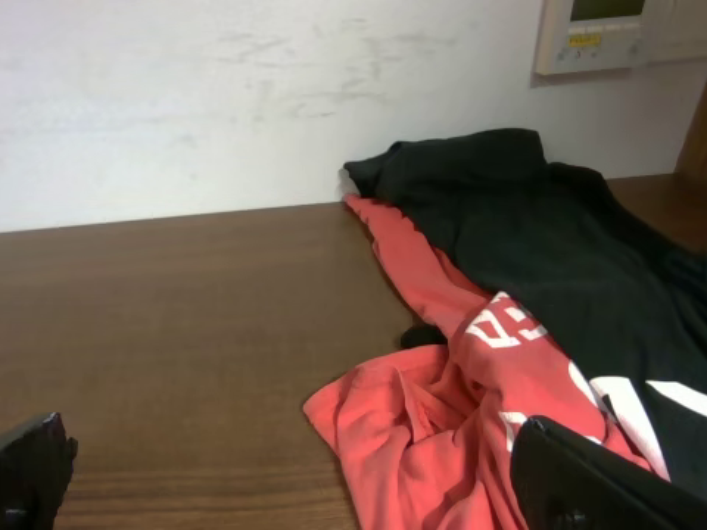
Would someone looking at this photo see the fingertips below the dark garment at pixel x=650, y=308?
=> Yes
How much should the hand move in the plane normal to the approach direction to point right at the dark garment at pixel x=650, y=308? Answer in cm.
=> 23.8cm right and 8.7cm down
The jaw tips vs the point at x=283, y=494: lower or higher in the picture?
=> Higher
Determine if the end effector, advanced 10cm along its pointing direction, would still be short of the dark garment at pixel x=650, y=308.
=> Yes
